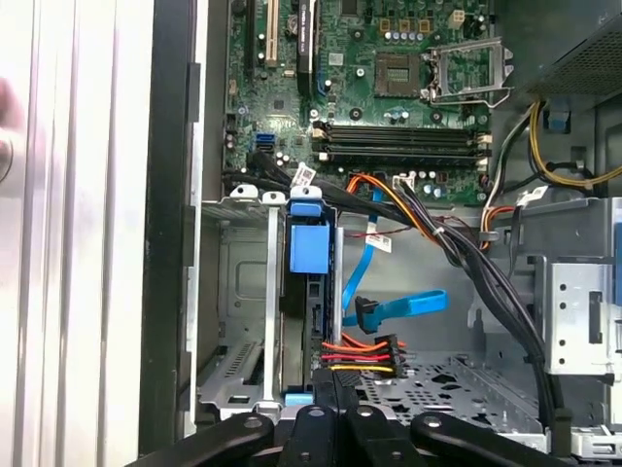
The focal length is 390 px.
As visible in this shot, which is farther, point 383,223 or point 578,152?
point 578,152

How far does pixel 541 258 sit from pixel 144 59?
1.290 ft

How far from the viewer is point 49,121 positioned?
14.73 inches

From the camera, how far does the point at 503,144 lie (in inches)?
13.90

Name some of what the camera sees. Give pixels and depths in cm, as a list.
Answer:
- disk (309,311): 21.7 cm

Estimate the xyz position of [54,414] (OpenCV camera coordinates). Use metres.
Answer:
(-0.244, 0.170, 0.367)

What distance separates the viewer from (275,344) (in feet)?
0.710

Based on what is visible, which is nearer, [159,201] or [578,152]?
[159,201]

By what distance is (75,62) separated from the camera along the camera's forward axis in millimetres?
376

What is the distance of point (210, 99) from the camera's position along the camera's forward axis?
29.0 cm

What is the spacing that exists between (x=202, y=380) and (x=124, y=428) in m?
0.184

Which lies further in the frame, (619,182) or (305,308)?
(619,182)

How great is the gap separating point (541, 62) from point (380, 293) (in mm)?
230

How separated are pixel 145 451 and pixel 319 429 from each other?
13.5 centimetres

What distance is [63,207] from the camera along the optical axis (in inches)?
14.63

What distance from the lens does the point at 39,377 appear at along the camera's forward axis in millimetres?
367

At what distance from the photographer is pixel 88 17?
377mm

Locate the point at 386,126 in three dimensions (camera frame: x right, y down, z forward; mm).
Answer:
(70, -101, 349)
